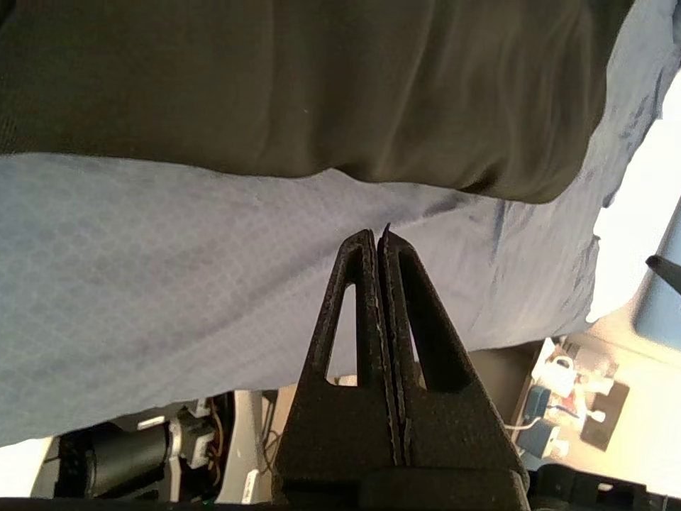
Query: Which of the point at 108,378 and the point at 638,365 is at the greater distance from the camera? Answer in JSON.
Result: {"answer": "point at 638,365"}
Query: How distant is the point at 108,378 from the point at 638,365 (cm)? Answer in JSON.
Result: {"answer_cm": 164.2}
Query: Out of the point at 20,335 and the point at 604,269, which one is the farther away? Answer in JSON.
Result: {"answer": "point at 604,269"}
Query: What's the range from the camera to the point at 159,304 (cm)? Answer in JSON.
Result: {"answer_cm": 22.1}
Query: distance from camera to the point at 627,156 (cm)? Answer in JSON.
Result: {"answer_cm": 104.6}
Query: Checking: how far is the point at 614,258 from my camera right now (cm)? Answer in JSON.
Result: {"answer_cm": 120.8}
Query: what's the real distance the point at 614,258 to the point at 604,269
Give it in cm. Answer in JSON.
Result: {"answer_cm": 4.4}
